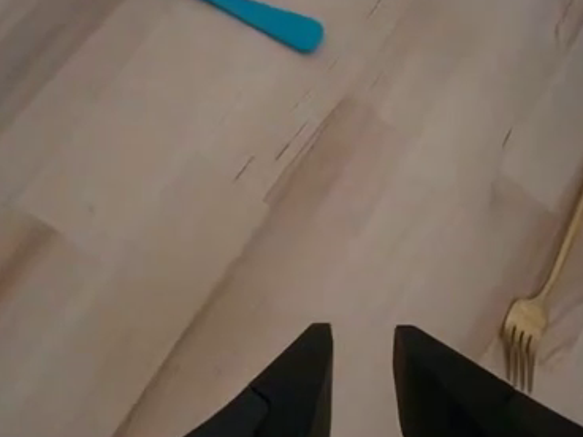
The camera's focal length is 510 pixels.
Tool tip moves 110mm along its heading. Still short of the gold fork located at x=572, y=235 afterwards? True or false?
True.
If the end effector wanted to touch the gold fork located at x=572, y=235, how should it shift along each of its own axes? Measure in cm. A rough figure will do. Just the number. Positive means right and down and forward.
(13, 3, 19)
